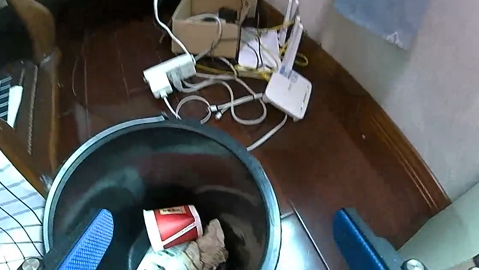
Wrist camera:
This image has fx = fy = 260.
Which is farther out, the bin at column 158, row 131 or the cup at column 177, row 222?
the cup
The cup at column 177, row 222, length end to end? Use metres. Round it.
0.08 meters
